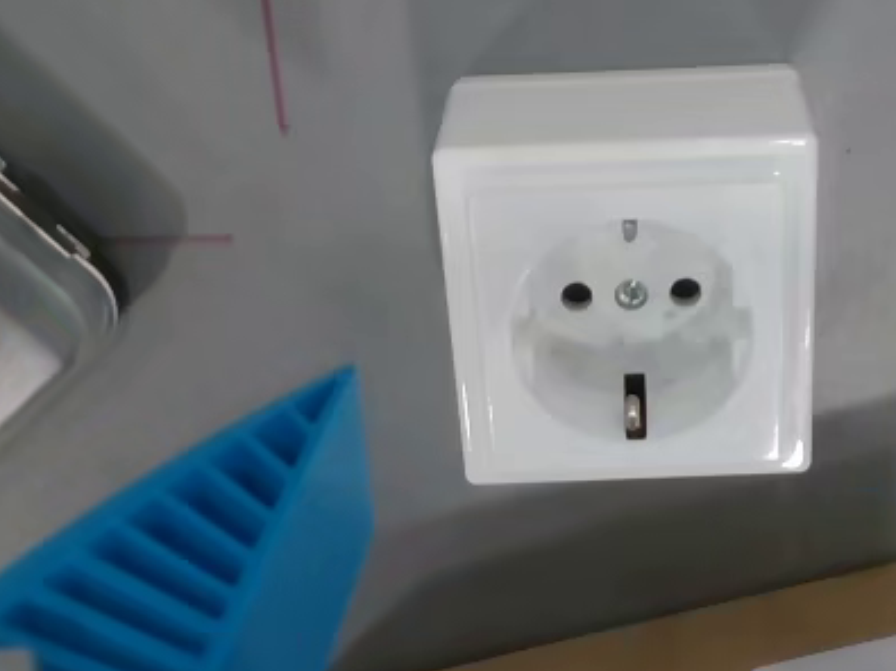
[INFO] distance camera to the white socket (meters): 0.217
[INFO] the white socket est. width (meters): 0.059
